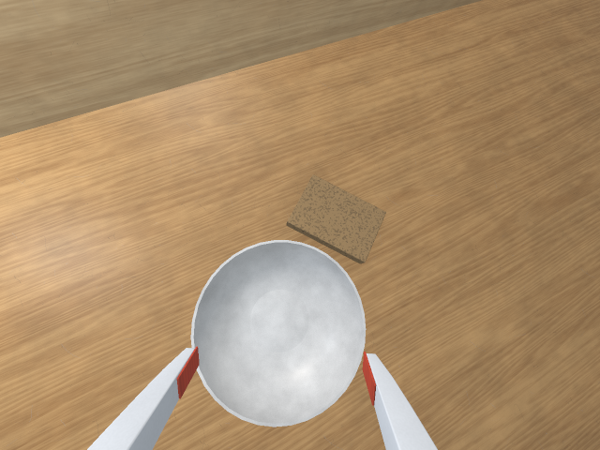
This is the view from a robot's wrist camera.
> Check whether the end effector's approach axis comes within 2 inches of the box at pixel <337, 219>.
No
> Check whether the end effector's approach axis comes within 1 inch of point <258, 235>.
No
> What left-right shift would put the TCP in line with the bowl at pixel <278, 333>? Answer in a sentence.
With respect to the gripper tips, the lateral displacement of the bowl is 0.9 inches to the left.
> Looking at this wrist-camera photo, should the end effector go up or down to be pointed right at point <67, 170>? Answer in a sentence.
Pointing the TCP at point <67, 170> means moving it in the image up.
> Distance the end effector must still advance to draw even with the bowl? Answer in a sentence.
In the gripper's forward direction, the gap from the tips to the bowl measures 7.3 inches.
> What advance is still needed to bring the fingertips level with point <380, 354>? Answer in a sentence.
In the gripper's forward direction, the gap from the tips to point <380, 354> measures 7.6 inches.
> Along the direction of approach, how far does the box lie ahead of the tips? Answer in a sentence.
Along the tool axis, the box sits beyond the tool tip by 9.9 inches.
